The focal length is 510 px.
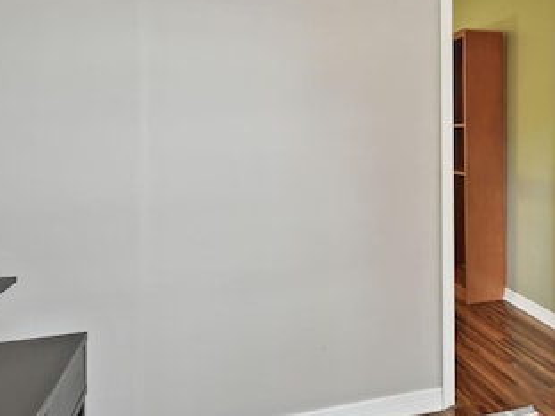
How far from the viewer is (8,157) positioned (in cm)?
192

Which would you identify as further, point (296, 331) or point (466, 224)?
point (466, 224)

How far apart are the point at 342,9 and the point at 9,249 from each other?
4.78ft

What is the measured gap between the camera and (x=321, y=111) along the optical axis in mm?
2033

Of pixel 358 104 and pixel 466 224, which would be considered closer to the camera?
pixel 358 104

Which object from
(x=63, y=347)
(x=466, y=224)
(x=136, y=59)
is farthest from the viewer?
(x=466, y=224)

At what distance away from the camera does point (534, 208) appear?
3.09 meters

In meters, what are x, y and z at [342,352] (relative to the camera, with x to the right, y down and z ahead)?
(0.28, 0.59, 2.17)

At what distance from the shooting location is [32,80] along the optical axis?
6.23 ft

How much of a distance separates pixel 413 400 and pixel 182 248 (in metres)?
1.17

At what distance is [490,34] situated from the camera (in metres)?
3.21

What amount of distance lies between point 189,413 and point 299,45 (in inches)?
57.3

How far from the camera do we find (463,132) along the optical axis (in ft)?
11.0

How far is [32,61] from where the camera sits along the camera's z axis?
1891mm

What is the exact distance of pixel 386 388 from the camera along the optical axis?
2207 mm

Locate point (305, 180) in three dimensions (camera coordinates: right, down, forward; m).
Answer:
(0.12, -0.11, 2.06)

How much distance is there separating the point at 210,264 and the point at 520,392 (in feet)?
4.98

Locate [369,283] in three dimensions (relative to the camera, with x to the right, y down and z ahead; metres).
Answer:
(0.40, 0.31, 2.15)

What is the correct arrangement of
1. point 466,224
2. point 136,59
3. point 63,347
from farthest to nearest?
point 466,224 > point 136,59 > point 63,347

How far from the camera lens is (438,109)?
2089 millimetres

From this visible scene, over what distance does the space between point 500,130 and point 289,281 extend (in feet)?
6.98

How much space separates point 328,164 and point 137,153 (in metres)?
0.70
